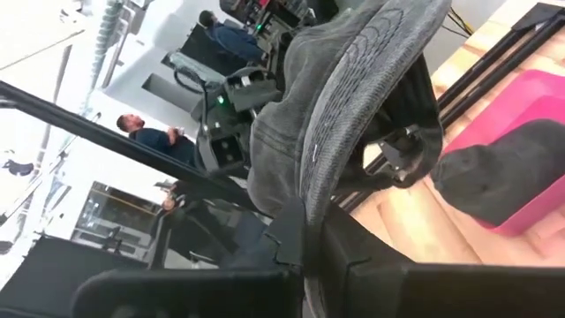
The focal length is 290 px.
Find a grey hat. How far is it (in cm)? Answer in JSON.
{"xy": [489, 177], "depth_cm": 46.4}
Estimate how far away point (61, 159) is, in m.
4.160
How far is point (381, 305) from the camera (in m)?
0.048
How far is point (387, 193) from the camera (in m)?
0.739
